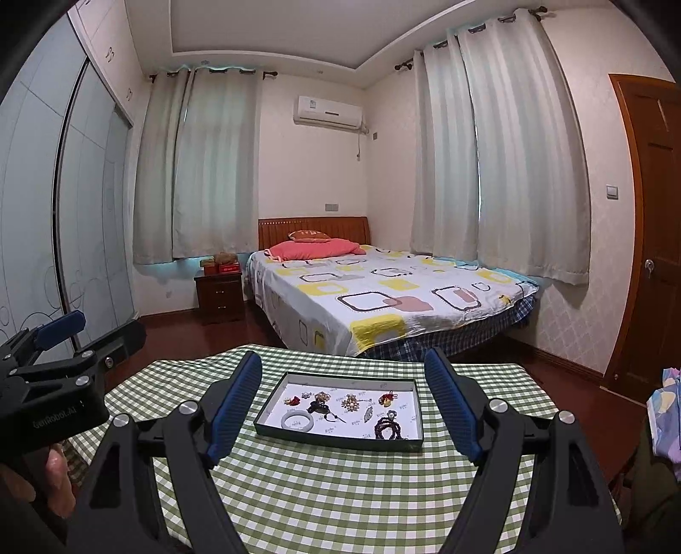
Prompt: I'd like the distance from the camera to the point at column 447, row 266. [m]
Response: Depth: 1.888 metres.

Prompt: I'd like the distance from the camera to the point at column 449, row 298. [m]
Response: Depth: 1.198 metres.

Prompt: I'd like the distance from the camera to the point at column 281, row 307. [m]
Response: Depth: 1.494 metres.

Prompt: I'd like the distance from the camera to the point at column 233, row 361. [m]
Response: Depth: 0.759 metres.

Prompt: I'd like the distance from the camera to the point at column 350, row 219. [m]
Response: Depth: 3.122 metres.

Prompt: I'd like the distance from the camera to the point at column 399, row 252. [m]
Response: Depth: 2.675 metres.

